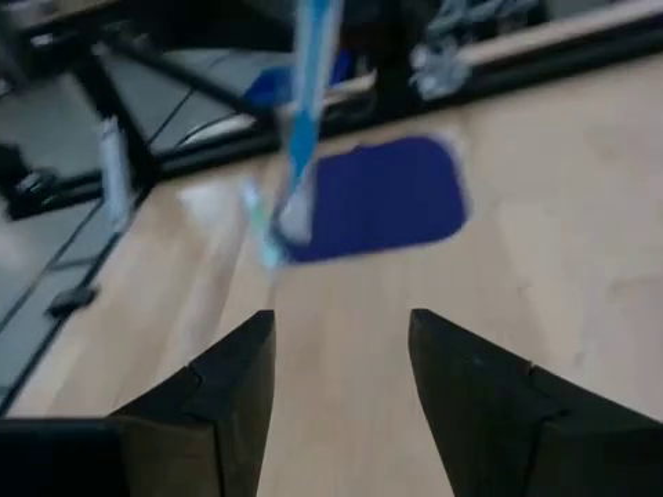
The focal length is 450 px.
pixel (64,338)-pixel (433,354) closer to camera = pixel (433,354)
distance pixel (640,209) to pixel (433,354) (cm) = 32.4
depth reading for pixel (250,171) (cm) = 57.2
spatial distance pixel (413,387) to pixel (250,171) (cm) = 37.9
pixel (413,387) distance to camera (cm) = 27.9
depth to pixel (649,203) (cm) = 34.3
